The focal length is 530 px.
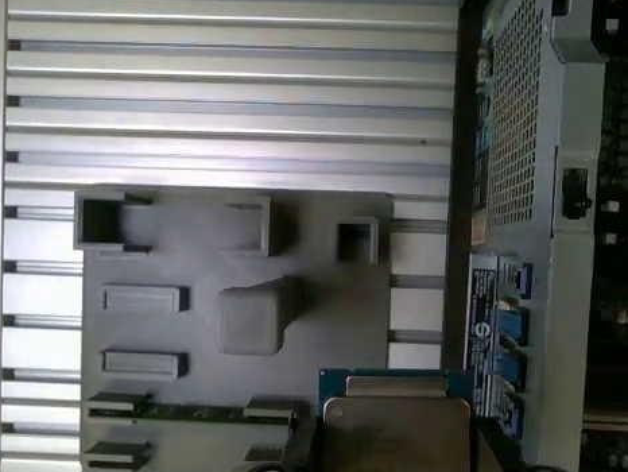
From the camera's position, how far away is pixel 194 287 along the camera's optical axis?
0.381 m

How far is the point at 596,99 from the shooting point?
19.9cm

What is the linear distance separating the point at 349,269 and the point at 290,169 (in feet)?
0.270

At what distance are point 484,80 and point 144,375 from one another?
300 mm

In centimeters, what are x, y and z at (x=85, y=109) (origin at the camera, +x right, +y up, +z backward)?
(-16.3, 9.0, -40.1)

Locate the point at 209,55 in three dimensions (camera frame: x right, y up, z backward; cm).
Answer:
(-7.3, 12.7, -39.3)

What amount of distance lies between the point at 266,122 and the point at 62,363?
230mm

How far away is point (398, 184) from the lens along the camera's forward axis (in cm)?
37.6

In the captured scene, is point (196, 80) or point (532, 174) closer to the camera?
point (532, 174)

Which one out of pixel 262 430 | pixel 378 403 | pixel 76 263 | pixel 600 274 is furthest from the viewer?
pixel 76 263

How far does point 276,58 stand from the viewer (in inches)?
15.26

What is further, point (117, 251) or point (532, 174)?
point (117, 251)

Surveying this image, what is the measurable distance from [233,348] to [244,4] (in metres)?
0.263

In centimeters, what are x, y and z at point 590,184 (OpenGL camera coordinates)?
(10.7, 2.0, -19.8)

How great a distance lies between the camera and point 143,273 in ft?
1.262

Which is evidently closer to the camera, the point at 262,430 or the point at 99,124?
the point at 262,430

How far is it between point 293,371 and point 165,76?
229 millimetres

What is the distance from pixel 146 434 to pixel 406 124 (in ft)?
0.945

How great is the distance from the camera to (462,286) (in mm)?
353

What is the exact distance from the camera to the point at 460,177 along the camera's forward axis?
35.6 cm

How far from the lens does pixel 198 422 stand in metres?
0.355

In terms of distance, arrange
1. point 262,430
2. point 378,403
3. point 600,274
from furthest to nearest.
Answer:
1. point 262,430
2. point 600,274
3. point 378,403

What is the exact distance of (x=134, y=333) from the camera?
383 mm
